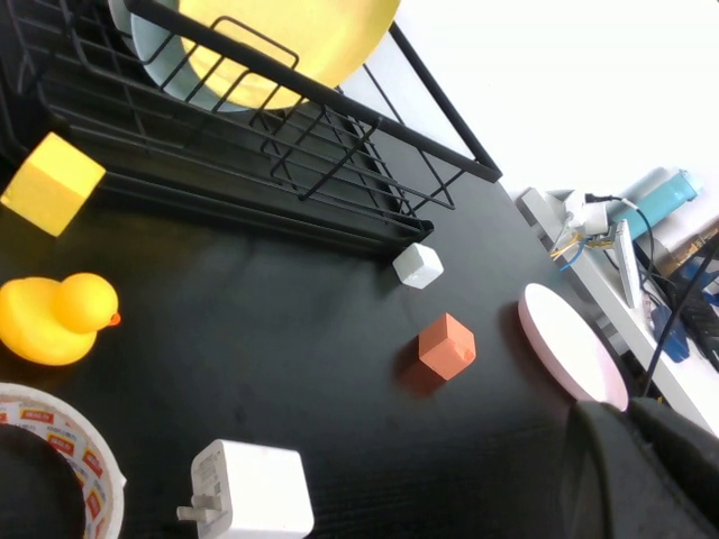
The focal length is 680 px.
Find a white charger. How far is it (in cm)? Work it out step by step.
Location: (251, 494)
Endpoints: (193, 489), (307, 489)
Span in pixels = 307 - 193 = 114 px
True span ~ 5.8 cm
Distance = focal length * true span / span in pixels = 680 * 5.8 / 114 = 34.6 cm
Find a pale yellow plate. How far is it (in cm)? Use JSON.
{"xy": [333, 34], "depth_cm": 57.2}
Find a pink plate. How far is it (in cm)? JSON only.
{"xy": [565, 343], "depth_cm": 89.9}
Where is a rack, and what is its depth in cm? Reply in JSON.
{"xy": [303, 168], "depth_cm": 64.0}
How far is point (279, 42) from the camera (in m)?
0.55
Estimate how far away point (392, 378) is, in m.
0.55
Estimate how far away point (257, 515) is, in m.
0.33
